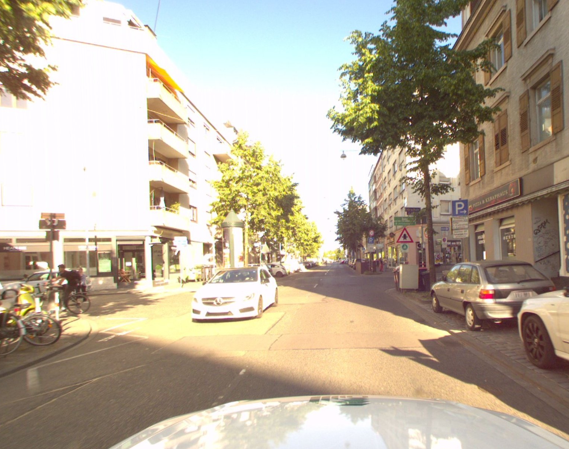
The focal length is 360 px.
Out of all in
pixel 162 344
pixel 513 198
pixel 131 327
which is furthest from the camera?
pixel 513 198

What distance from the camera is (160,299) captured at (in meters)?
17.1

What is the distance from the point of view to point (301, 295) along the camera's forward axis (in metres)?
15.7

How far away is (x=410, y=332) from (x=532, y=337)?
9.82 feet

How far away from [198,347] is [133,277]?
84.6 feet

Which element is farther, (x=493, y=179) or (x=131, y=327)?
(x=493, y=179)

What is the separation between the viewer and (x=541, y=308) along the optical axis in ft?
13.7

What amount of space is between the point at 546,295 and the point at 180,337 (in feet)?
22.1

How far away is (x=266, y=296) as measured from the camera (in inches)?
423

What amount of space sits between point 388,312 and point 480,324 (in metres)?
3.45

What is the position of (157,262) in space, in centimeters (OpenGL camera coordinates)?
(-980, -306, -2990)

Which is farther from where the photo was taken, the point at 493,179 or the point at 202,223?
the point at 202,223

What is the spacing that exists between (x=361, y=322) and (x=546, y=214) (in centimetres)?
828

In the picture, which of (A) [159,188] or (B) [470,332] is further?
(A) [159,188]

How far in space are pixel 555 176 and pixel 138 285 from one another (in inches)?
930

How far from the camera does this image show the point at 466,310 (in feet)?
23.2

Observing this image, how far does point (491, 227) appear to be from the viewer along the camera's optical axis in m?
14.8

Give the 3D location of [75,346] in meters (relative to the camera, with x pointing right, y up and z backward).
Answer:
(-4.24, -2.51, -7.86)

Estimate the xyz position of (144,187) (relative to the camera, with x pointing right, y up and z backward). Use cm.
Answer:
(-906, 227, -2568)

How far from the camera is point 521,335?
188 inches

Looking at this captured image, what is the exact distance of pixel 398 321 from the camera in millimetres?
8500

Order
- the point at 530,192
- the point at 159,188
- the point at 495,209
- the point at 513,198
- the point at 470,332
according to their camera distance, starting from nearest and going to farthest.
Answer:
1. the point at 470,332
2. the point at 530,192
3. the point at 513,198
4. the point at 495,209
5. the point at 159,188

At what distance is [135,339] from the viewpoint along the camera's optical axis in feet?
25.9
